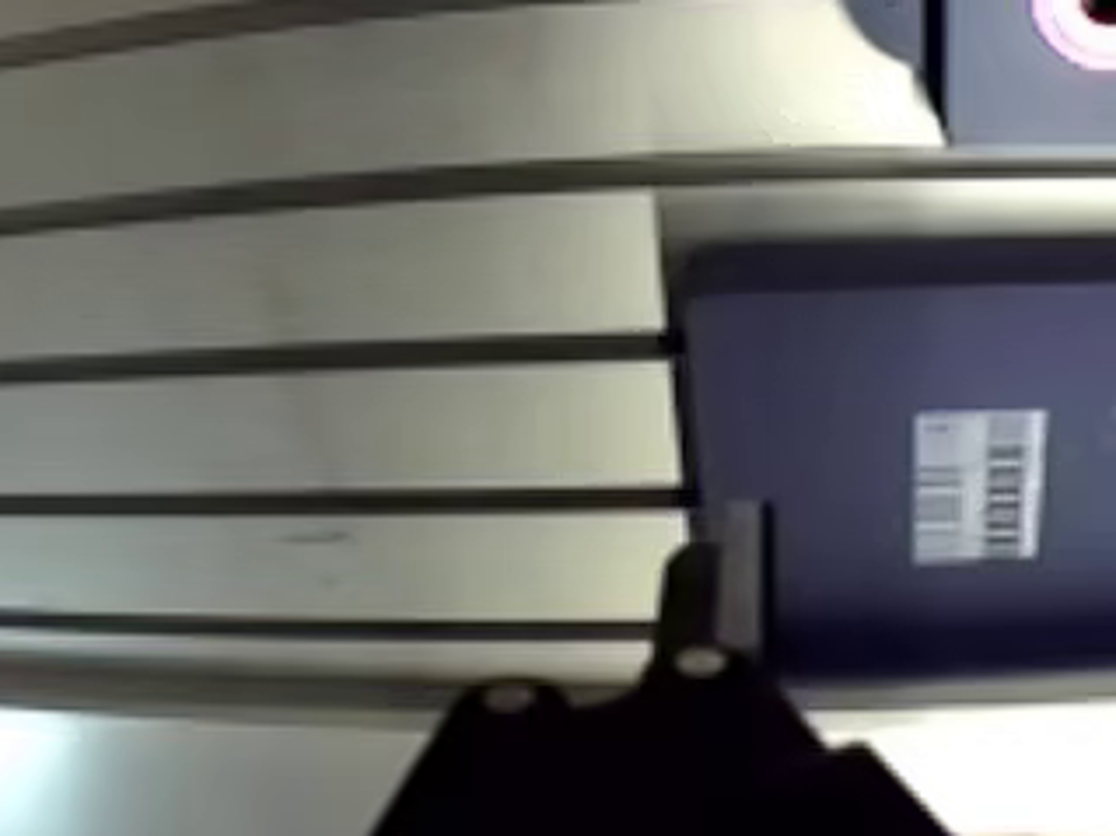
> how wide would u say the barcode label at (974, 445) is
0.036 m
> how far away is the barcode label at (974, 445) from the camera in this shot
0.368 m
